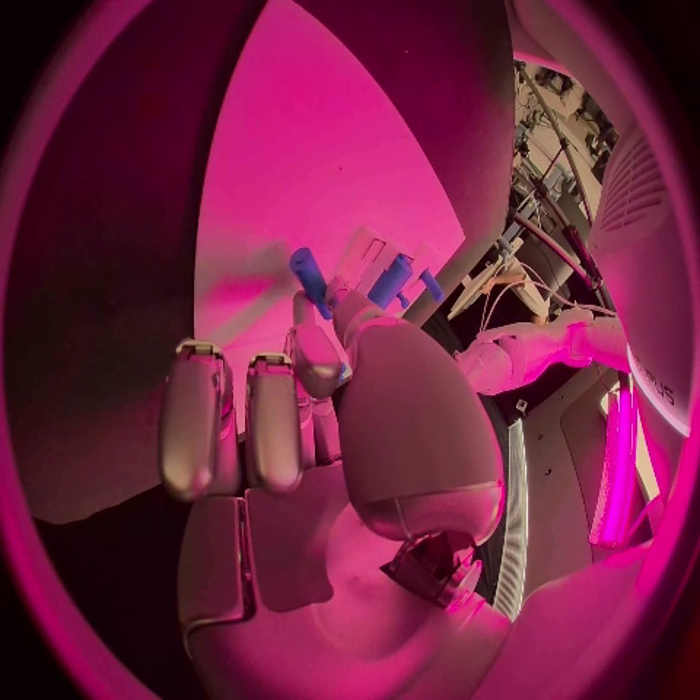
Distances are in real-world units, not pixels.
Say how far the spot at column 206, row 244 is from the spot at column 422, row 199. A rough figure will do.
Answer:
0.17 metres.
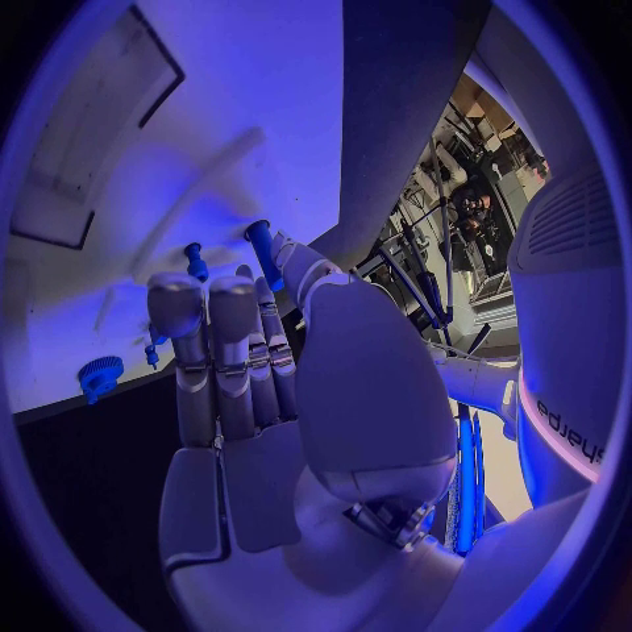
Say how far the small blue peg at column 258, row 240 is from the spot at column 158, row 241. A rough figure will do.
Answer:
0.07 metres.
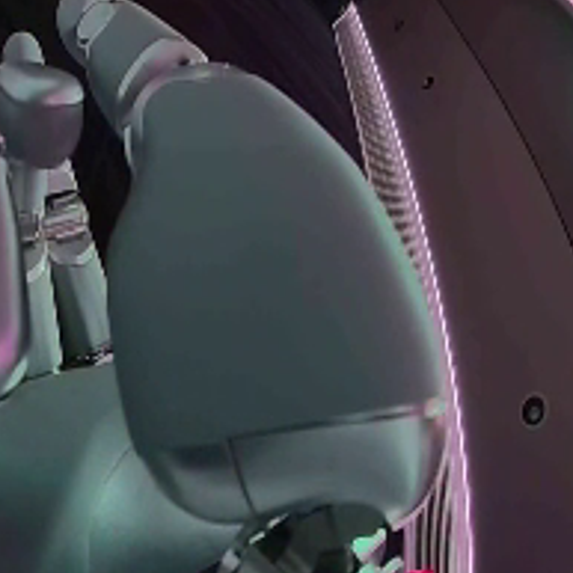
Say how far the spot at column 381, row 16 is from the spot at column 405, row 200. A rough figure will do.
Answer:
1.12 metres.
